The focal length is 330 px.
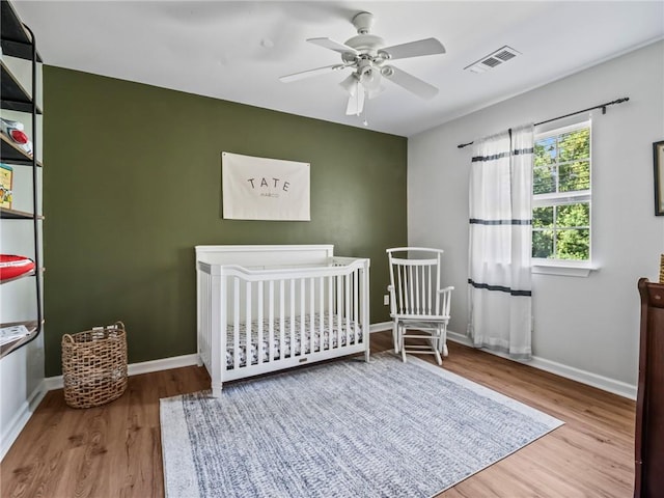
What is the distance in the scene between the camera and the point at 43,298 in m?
2.41

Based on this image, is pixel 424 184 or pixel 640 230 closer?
pixel 640 230

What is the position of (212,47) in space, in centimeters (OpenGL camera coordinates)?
(-82, 138, -223)

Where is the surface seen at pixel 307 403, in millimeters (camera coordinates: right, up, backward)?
(-166, -1051, -2230)

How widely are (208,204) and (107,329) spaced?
1280 mm

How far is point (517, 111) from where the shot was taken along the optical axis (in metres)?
3.01

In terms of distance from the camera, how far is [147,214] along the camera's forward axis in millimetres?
2773

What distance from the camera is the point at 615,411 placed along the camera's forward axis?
2113 mm

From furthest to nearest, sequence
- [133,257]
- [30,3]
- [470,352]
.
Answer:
[470,352] > [133,257] > [30,3]

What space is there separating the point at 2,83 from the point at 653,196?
3.70 metres

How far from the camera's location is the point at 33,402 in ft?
7.17

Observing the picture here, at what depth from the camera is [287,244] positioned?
3432 mm

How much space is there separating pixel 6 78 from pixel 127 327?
1.94 m

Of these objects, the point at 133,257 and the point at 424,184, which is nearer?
the point at 133,257

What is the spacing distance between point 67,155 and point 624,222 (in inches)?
163

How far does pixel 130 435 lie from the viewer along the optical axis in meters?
1.88

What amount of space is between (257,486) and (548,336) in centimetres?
257

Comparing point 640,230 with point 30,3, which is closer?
point 30,3

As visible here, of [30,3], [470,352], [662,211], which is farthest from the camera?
[470,352]

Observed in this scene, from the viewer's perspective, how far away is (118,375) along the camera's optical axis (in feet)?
7.63

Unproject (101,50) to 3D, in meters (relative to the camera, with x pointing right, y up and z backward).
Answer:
(-1.59, 1.37, -2.26)

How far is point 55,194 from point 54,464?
6.05 feet

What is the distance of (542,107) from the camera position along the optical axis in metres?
2.82
